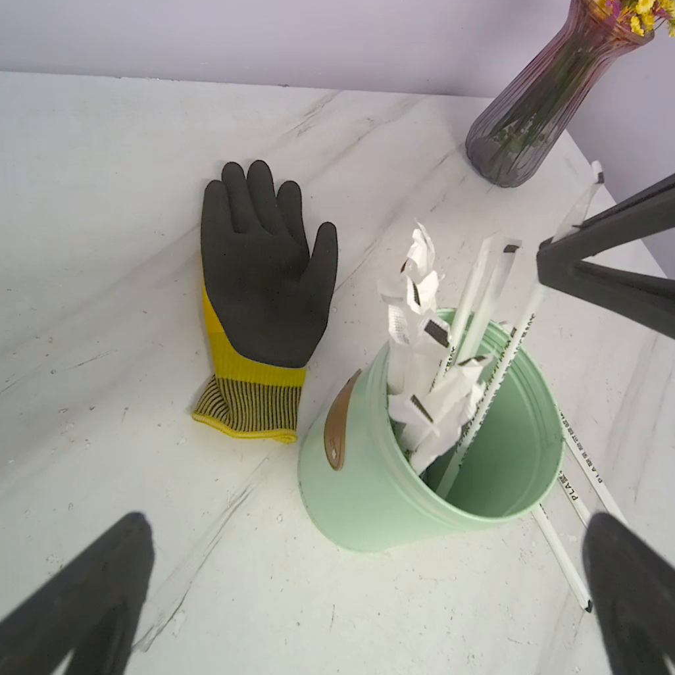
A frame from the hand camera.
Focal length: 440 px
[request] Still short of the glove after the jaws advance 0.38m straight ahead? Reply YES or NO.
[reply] NO
